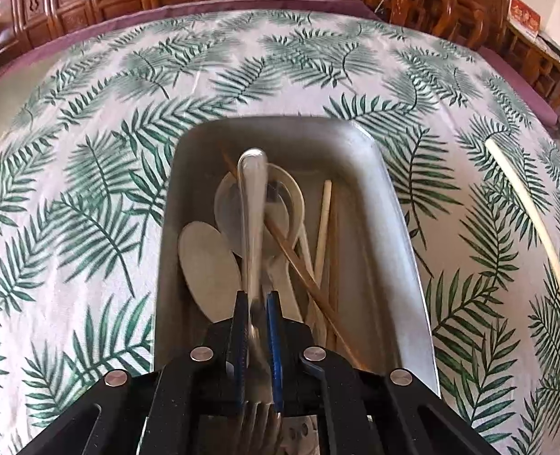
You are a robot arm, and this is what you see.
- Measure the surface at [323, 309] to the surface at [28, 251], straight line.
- 232 millimetres
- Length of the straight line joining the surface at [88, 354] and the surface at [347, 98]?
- 322 millimetres
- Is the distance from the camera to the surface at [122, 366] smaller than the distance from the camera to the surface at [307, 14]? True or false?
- true
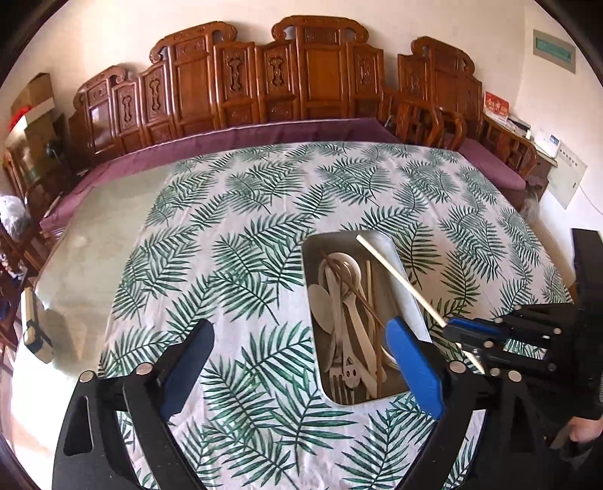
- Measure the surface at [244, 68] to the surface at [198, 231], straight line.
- 1057 millimetres
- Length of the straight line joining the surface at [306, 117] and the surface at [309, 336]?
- 1162 millimetres
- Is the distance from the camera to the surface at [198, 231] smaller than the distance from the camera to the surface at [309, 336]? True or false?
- false
